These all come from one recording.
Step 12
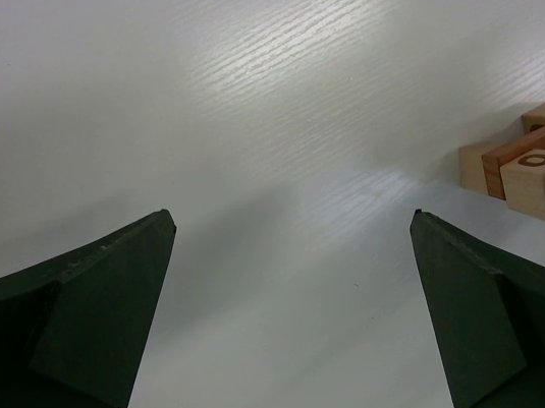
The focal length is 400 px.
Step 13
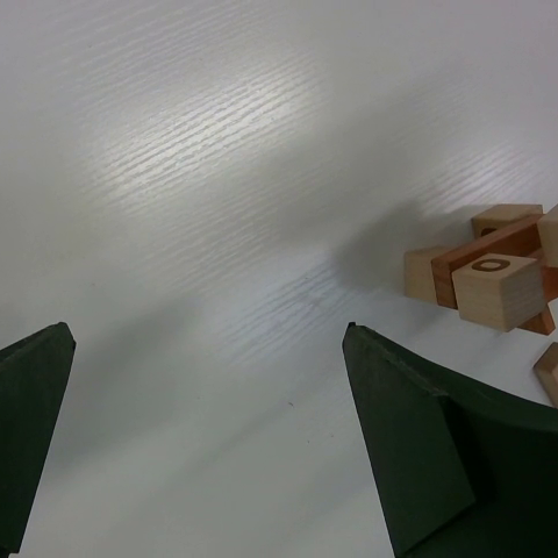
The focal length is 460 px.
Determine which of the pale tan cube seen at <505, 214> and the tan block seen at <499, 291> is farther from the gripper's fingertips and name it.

The pale tan cube

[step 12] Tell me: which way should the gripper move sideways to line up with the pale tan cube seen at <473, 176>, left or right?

Right

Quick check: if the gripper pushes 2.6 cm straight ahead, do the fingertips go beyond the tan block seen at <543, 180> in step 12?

Nope

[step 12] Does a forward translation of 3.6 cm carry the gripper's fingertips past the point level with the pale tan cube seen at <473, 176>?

Nope

